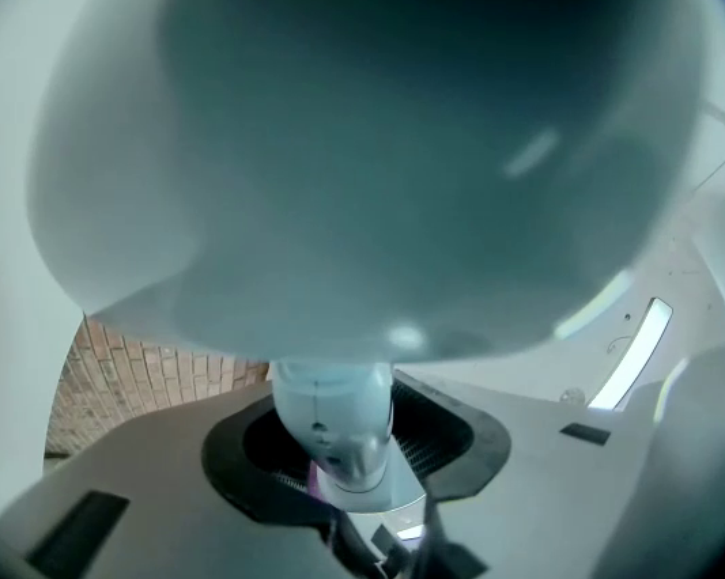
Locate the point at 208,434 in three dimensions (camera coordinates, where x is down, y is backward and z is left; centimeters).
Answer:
(4.5, -4.6, 4.5)

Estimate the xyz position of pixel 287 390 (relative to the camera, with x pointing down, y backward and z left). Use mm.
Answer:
(35, -64, 25)

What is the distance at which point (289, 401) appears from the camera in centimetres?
6.4

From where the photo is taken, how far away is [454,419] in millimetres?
61

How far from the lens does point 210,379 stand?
2.427ft

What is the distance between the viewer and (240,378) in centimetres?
85.3

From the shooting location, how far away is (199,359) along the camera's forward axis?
2.171ft

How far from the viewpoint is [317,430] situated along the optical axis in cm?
6.5

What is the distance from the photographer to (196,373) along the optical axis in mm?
679

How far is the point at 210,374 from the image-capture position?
0.728 metres

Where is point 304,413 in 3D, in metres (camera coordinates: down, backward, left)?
(0.043, -0.064, 0.020)

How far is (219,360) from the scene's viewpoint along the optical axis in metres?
0.732
